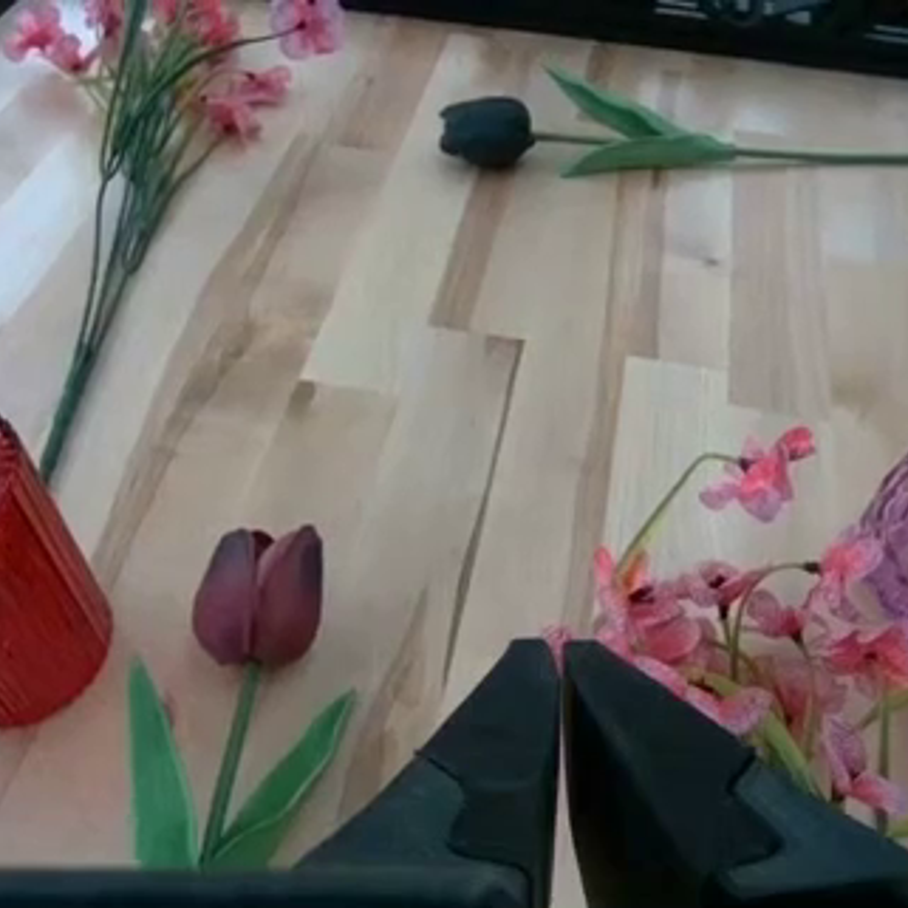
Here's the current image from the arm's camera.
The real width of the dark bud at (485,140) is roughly 1.7 inches.
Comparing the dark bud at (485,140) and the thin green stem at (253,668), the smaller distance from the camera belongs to the thin green stem.
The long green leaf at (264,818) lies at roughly 10.4 inches from the camera.
